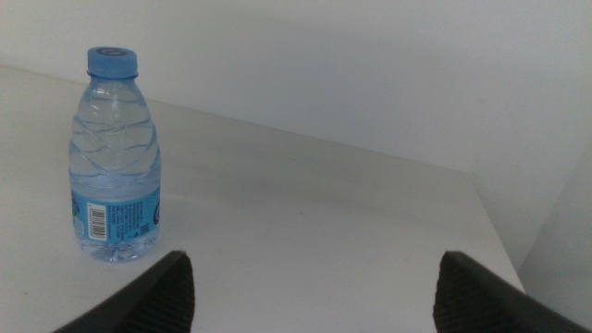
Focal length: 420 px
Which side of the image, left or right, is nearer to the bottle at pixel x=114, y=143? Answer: left
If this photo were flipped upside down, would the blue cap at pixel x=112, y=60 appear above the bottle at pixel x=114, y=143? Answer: no
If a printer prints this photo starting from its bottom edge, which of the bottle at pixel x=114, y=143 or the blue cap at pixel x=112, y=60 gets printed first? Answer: the bottle
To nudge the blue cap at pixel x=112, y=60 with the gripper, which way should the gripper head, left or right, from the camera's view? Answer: left
